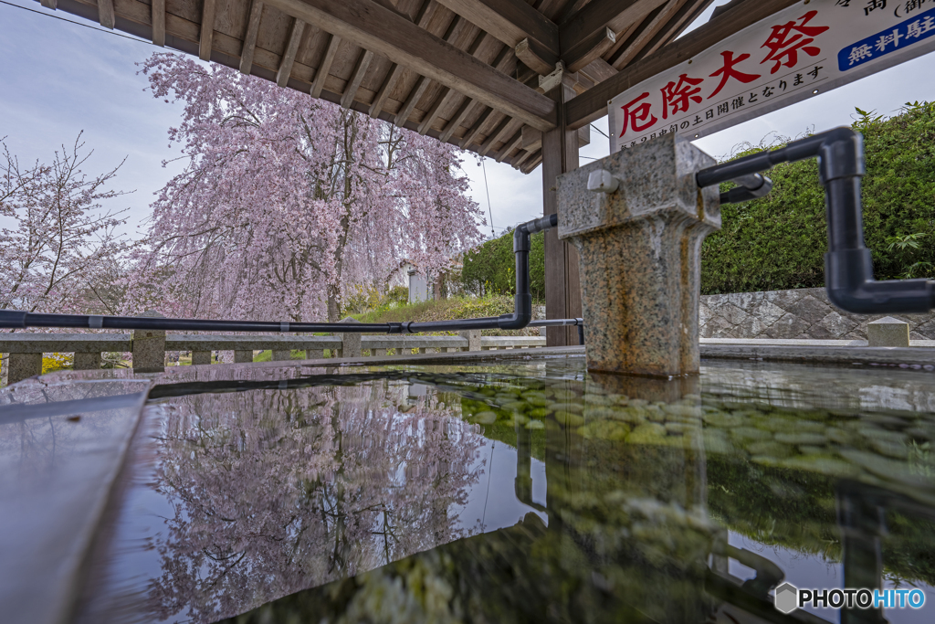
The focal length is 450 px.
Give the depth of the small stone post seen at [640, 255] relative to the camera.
67.7 centimeters
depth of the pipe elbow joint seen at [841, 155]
50.0 centimeters
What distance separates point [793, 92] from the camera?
98.9 centimeters
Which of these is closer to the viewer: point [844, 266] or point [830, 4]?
point [844, 266]
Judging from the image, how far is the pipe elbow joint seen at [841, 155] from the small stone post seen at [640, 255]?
25.2 centimeters
